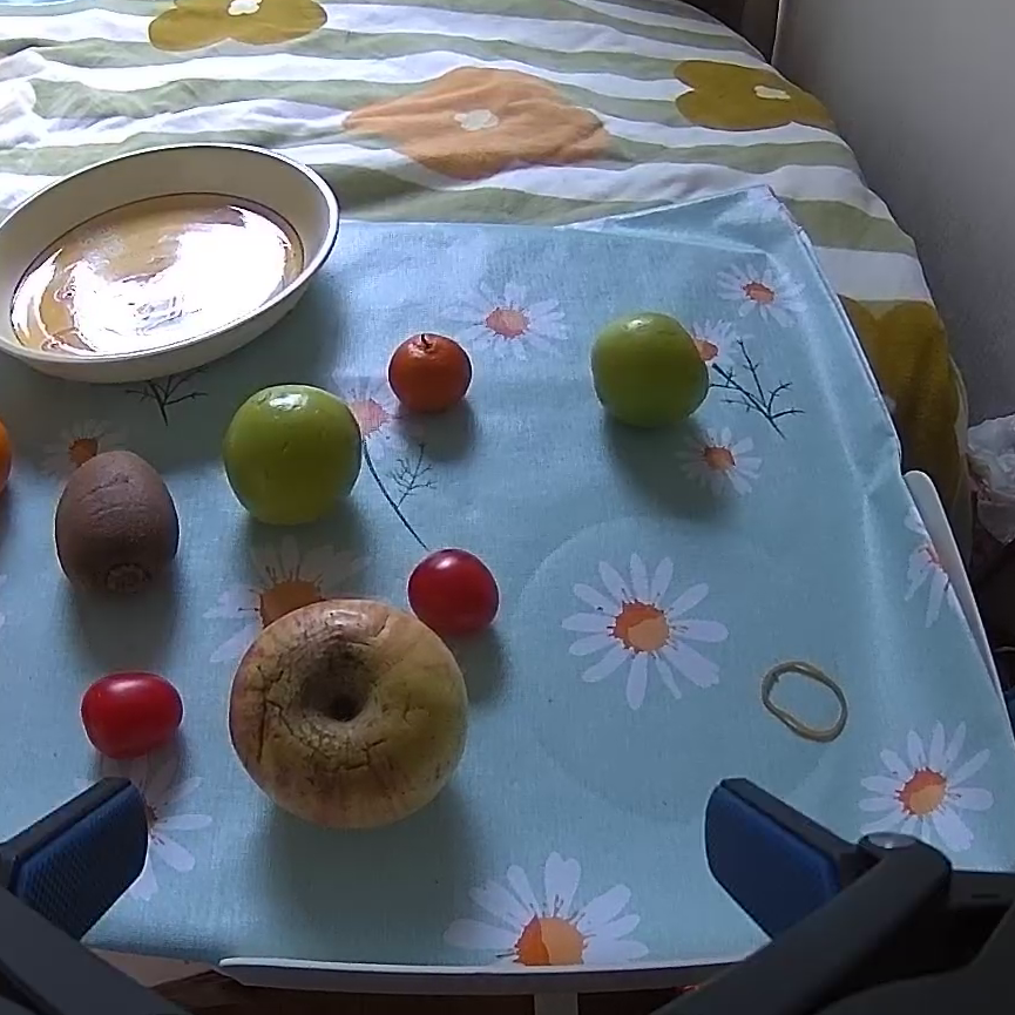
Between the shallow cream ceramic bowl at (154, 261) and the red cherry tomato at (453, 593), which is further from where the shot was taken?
The shallow cream ceramic bowl
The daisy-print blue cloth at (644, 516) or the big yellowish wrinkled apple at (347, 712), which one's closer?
The big yellowish wrinkled apple
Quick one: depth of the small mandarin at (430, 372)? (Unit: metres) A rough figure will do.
Roughly 0.37 m
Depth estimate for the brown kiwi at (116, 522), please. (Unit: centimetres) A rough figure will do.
Roughly 31 cm
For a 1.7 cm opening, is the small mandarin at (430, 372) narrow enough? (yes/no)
No
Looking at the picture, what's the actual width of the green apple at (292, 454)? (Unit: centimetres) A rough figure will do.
Roughly 5 cm
